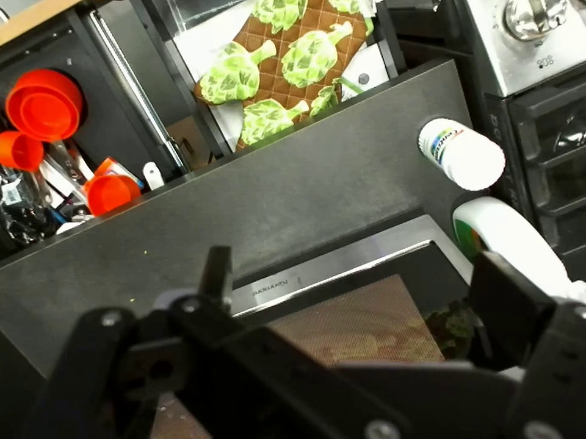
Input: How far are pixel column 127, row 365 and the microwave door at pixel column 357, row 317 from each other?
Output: Approx. 39.3 centimetres
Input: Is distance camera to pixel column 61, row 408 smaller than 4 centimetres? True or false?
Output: False
